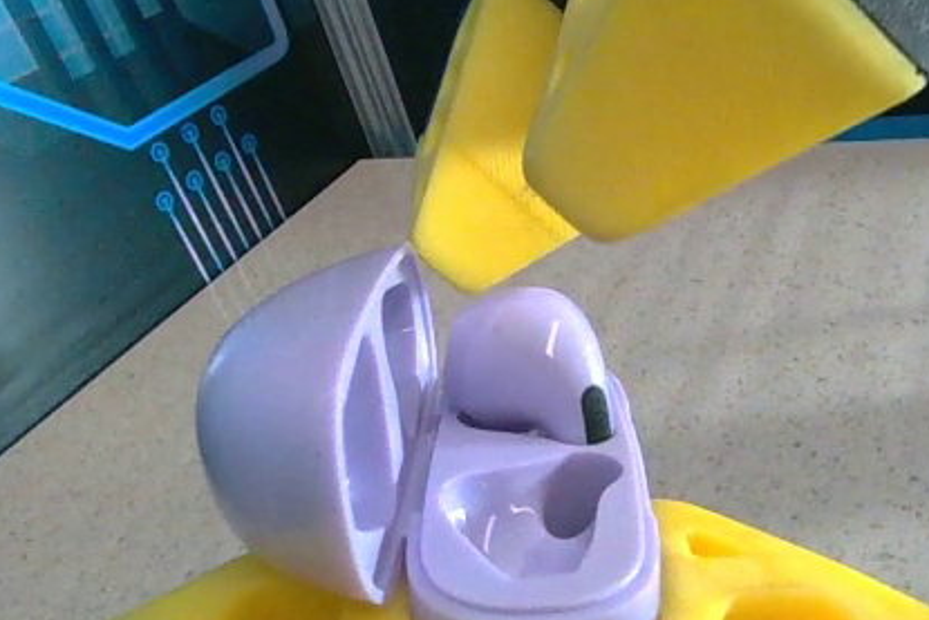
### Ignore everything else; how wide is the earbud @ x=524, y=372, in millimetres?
16

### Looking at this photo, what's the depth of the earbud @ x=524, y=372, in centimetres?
8.6

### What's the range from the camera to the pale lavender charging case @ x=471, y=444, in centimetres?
8.2

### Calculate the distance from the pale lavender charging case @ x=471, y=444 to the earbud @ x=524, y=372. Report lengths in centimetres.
0.9

